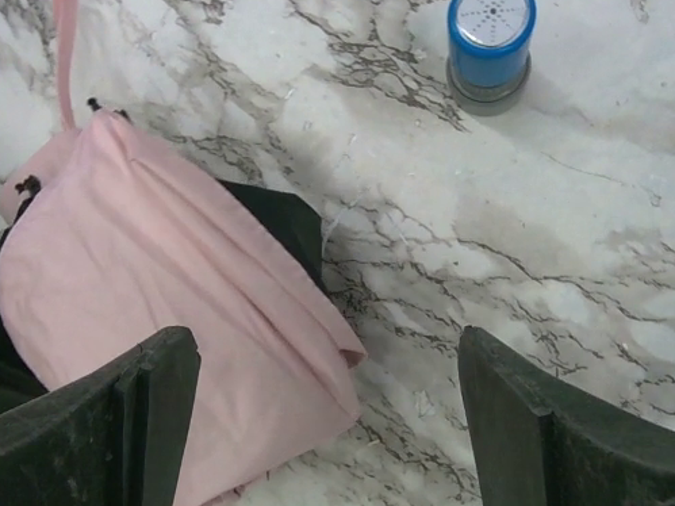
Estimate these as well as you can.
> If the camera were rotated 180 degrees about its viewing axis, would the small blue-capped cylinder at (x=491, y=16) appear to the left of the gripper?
yes
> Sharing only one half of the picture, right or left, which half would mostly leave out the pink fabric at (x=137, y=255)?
right
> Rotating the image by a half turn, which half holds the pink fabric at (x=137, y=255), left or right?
right
